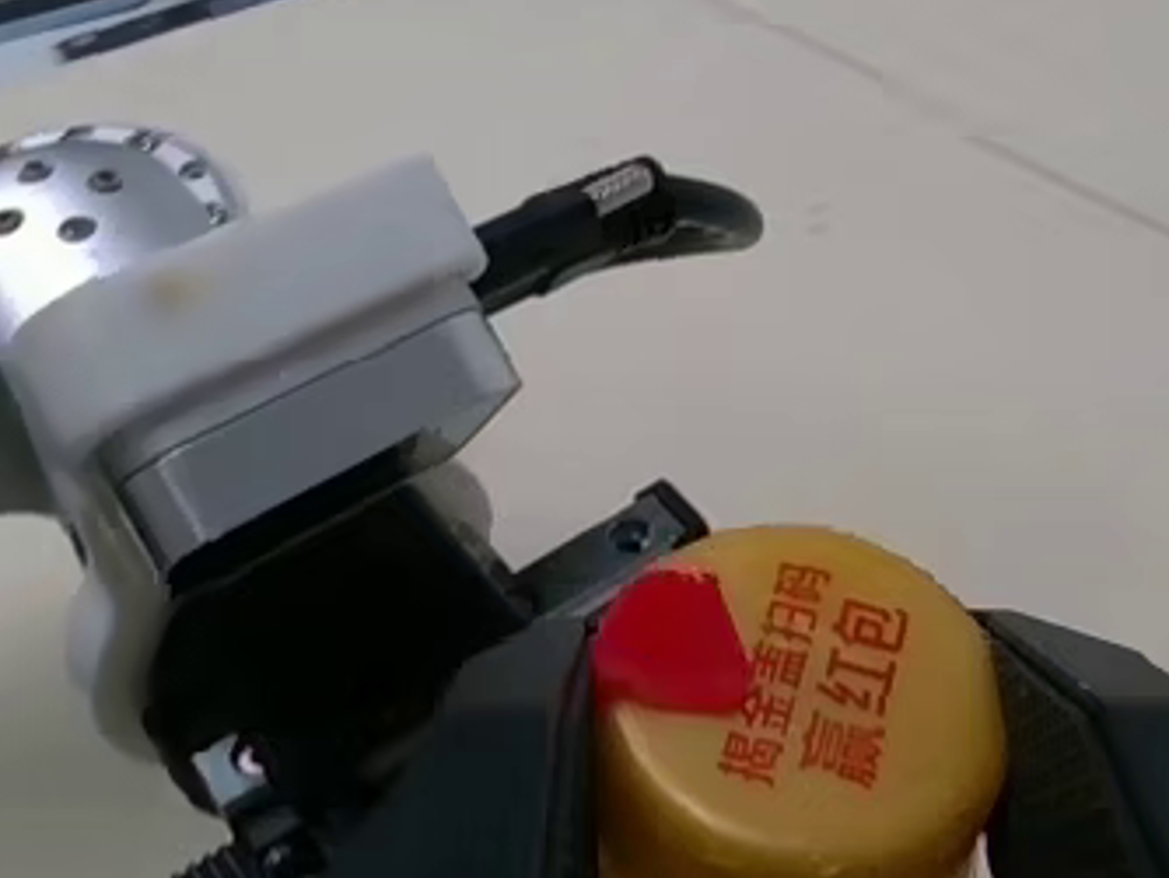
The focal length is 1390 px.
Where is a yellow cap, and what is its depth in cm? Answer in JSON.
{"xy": [785, 834], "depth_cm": 8.2}
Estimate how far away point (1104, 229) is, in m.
0.415
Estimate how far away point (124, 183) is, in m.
0.220
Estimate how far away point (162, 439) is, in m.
0.133
